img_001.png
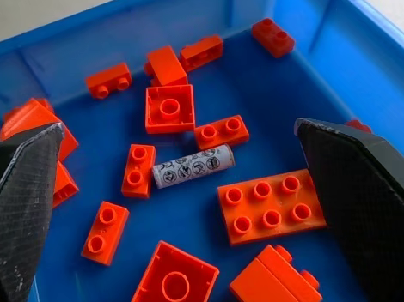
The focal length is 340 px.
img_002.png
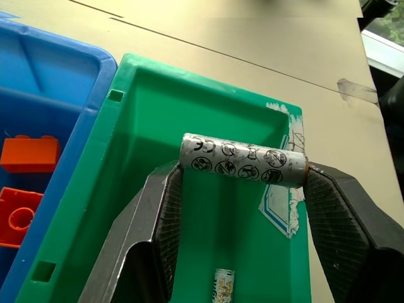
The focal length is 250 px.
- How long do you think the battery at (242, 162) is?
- 4.9 cm
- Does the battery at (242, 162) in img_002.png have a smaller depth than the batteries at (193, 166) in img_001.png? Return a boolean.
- True
